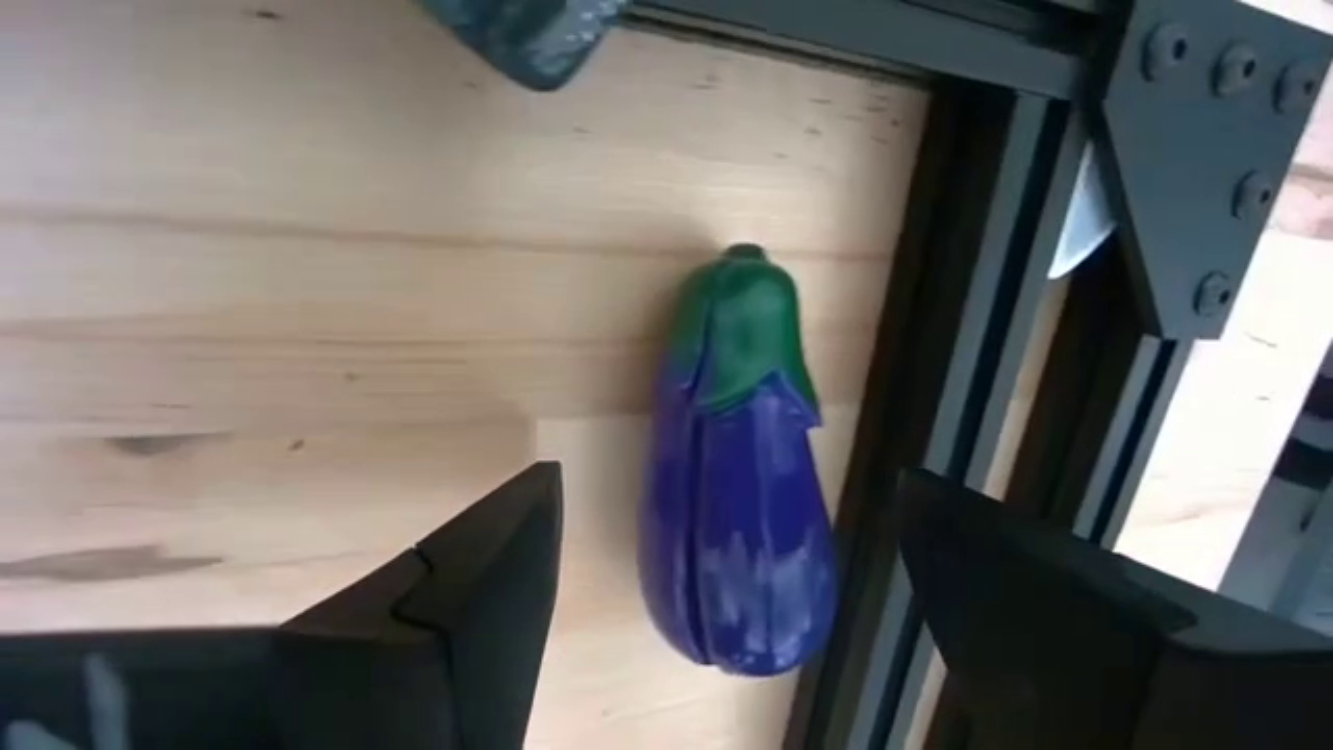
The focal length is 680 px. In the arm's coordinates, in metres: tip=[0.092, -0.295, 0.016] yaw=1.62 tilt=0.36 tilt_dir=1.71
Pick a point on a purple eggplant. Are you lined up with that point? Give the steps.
Purple eggplant: at (742, 501)
Going straight down, the gripper lands at: (713, 484)
Gap right in the picture ≈ 0.005 m
Gap up in the picture ≈ -0.002 m
Picture right, in the arm's axes = (cos(yaw), sin(yaw)) = (cos(1.62), sin(1.62)) = (-0.049, 0.999)
Picture up, in the arm's axes = (-sin(yaw), cos(yaw)) = (-0.999, -0.049)
Move = gap right × picture right + gap up × picture up = 0.005 × (-0.049, 0.999) + (-0.002) × (-0.999, -0.049) = (0.002, 0.005) m
New position = tip + move = (0.092, -0.295) + (0.002, 0.005) = (0.094, -0.290) m
Length of the move = √(0.002² + 0.005²) = 0.005 m
Lined up (within 0.02 m)? 0.005 < 0.02, so yes
